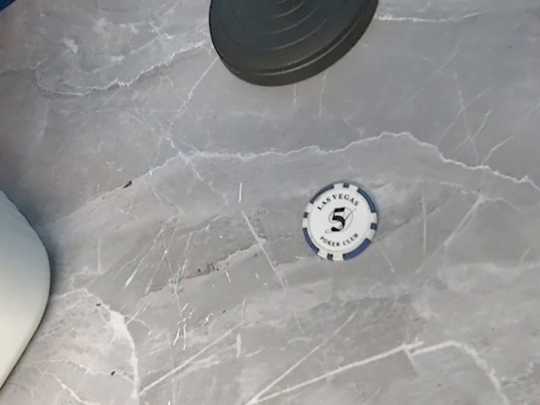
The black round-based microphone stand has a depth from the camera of thirty-four centimetres.
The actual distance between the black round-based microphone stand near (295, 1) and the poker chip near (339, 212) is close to thirteen centimetres.
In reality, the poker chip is four centimetres wide.
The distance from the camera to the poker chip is twenty-nine centimetres.
